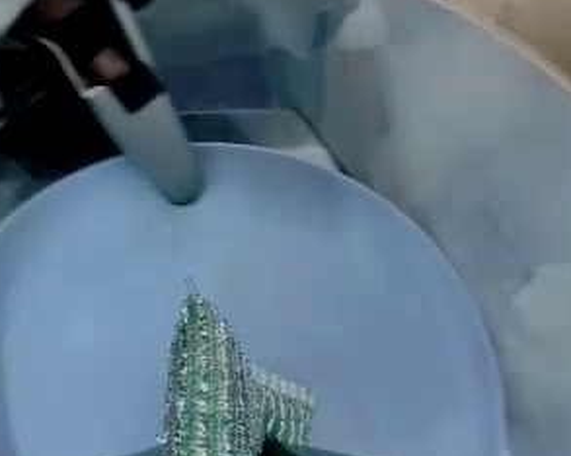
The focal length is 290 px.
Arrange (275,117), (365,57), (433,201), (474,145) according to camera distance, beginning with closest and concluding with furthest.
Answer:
(474,145) < (433,201) < (365,57) < (275,117)

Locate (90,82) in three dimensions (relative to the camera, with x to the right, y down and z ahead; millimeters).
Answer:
(-82, -68, 111)

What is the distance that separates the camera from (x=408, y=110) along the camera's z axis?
0.561 feet

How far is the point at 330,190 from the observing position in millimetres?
176

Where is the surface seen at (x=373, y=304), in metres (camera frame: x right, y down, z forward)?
(0.049, 0.041, 0.156)

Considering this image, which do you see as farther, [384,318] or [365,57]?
[365,57]

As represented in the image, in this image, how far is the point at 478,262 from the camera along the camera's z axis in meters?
0.139

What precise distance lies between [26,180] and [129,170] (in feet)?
0.308

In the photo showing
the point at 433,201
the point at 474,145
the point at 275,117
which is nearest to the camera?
the point at 474,145

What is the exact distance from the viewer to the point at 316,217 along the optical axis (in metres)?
0.176

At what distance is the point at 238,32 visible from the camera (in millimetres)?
220

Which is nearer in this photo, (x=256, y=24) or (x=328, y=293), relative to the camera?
(x=328, y=293)

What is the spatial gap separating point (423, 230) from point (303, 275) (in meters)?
0.077

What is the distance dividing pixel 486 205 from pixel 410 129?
0.211 ft

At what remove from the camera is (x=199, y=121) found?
0.813ft

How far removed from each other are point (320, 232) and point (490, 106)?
0.108 meters

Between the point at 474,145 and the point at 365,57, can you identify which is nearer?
the point at 474,145

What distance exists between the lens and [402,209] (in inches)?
7.35

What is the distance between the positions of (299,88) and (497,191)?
20.5 cm

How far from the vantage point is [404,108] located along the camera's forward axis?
173 millimetres

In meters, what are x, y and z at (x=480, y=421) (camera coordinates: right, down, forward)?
(0.090, 0.080, 0.103)

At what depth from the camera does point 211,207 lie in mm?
168

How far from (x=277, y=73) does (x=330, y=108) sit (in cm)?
6.1
